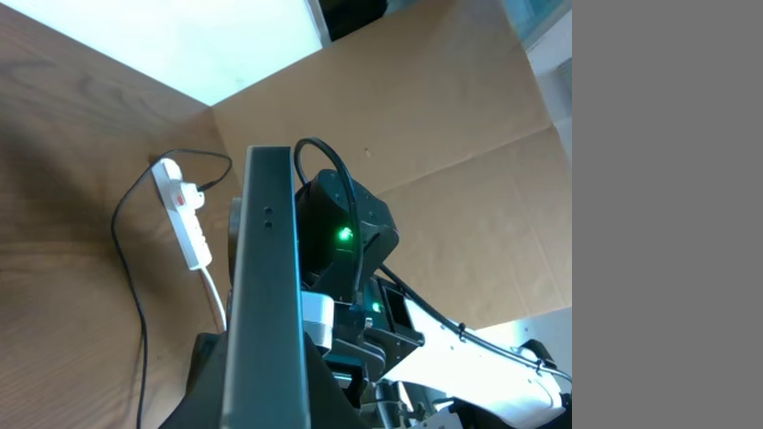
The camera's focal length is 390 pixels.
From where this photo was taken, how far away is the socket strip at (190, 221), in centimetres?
Around 70.2 centimetres
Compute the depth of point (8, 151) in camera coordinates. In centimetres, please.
Around 41.9 centimetres
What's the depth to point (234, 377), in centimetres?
Around 6.5 centimetres
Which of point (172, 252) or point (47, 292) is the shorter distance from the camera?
Point (47, 292)
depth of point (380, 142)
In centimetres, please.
Around 101.3 centimetres
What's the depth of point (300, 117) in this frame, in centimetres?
Around 106.6 centimetres
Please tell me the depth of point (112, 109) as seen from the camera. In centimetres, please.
Around 65.0 centimetres
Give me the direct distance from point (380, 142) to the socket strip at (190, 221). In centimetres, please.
Around 55.9 centimetres
